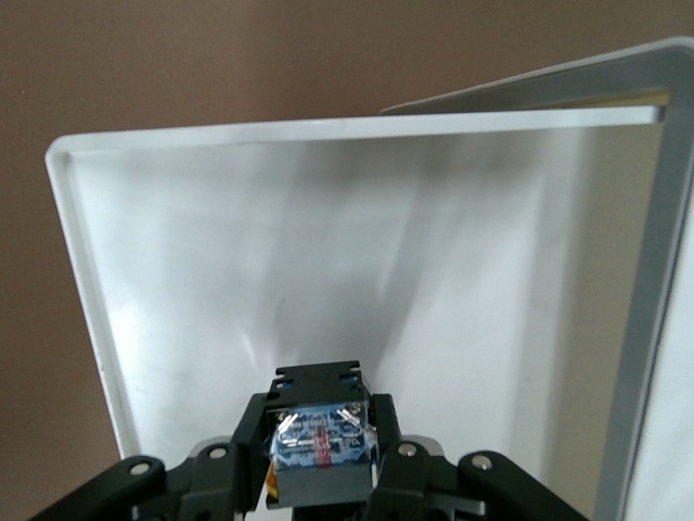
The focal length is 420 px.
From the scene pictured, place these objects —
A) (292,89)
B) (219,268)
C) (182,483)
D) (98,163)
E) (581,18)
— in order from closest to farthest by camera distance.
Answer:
(182,483) → (98,163) → (219,268) → (292,89) → (581,18)

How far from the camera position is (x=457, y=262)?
17.9 centimetres

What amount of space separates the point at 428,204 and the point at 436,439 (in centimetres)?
12.0

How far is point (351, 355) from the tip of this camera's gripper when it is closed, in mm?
34

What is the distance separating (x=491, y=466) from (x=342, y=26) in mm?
347

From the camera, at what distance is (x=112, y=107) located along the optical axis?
32.3cm

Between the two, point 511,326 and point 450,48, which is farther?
point 450,48

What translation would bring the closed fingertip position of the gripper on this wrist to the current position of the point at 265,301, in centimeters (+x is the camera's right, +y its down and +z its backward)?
(-2.5, -4.3, -1.2)

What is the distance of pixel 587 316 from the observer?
178 millimetres

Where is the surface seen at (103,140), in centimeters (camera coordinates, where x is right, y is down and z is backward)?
(-7.1, -3.5, -12.0)

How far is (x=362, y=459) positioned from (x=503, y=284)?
3.78 inches

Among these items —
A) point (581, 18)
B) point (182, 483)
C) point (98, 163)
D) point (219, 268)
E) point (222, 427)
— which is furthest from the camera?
point (581, 18)

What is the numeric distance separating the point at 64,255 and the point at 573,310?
374 millimetres

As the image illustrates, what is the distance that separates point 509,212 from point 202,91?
272 mm

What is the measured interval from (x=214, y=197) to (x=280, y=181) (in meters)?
0.025

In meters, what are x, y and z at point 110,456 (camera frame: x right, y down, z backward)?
(-0.236, 0.191, -0.409)

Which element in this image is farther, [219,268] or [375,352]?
[375,352]

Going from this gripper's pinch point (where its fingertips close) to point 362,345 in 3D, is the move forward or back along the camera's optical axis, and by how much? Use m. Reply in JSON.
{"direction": "forward", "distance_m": 0.026}

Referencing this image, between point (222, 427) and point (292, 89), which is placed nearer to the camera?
point (222, 427)

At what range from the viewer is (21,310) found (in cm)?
35.1

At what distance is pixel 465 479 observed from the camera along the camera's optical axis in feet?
0.346

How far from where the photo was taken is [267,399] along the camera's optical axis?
0.485ft

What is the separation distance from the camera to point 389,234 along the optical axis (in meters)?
0.173

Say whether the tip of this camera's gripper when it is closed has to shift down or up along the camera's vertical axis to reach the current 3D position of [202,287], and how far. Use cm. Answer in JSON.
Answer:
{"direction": "up", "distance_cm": 5.0}

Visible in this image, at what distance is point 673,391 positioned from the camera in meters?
0.130

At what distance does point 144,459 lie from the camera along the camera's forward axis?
0.110 metres

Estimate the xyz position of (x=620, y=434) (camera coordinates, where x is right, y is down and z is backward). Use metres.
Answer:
(0.092, 0.058, -0.140)
